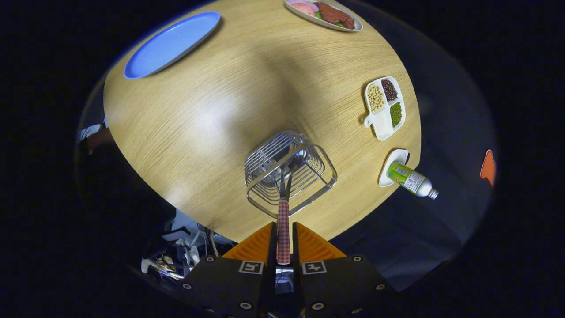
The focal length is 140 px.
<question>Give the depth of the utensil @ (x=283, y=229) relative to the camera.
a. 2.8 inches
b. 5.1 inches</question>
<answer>b.</answer>
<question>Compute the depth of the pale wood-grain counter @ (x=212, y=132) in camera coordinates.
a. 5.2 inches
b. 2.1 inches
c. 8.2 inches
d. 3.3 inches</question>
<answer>c.</answer>
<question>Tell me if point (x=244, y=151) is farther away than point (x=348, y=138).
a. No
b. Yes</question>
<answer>a.</answer>
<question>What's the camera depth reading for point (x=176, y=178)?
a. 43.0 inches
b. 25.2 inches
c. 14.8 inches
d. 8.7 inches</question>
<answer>d.</answer>
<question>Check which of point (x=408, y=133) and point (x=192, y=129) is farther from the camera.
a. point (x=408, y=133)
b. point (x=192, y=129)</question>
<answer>a.</answer>
